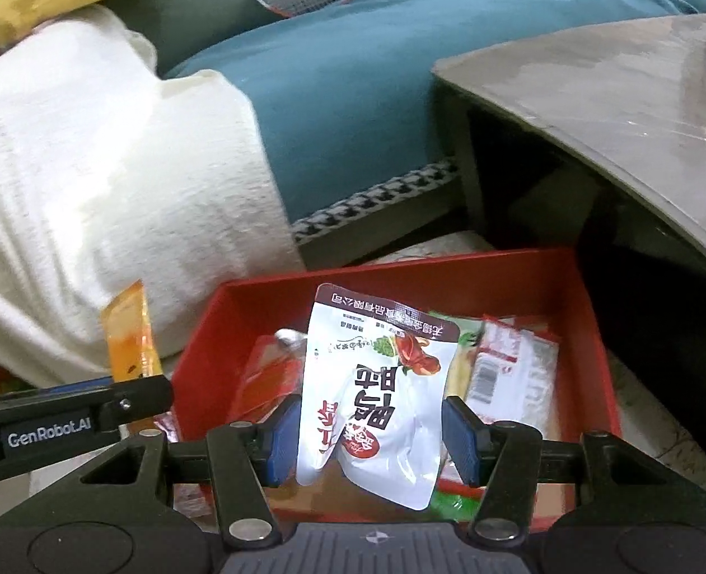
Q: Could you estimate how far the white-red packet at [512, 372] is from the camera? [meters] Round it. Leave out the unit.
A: 0.25
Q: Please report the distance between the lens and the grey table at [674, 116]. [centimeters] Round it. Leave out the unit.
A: 17
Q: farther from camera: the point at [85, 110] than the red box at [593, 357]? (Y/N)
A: Y
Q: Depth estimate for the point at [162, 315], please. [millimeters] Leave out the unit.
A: 325
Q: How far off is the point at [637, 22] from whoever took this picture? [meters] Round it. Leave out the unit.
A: 0.29
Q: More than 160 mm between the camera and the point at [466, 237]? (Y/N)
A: Y
